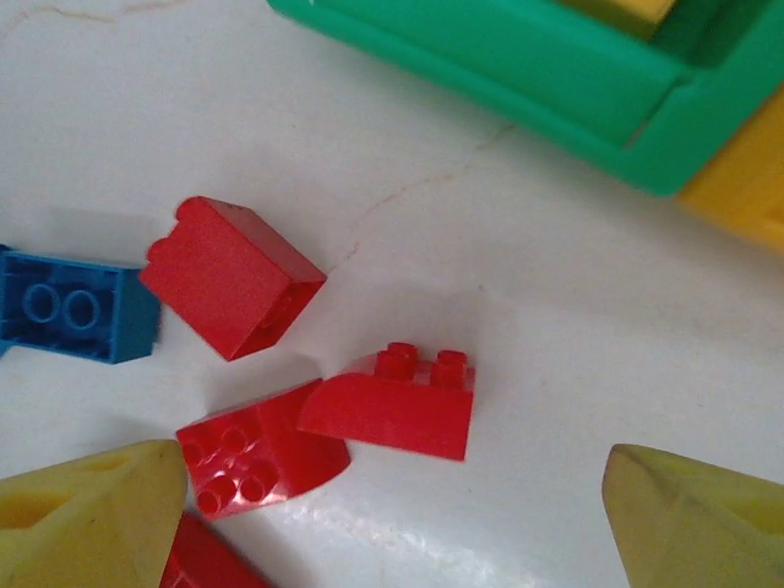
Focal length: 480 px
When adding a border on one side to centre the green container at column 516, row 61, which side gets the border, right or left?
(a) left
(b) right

b

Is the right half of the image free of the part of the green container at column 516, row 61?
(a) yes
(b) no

b

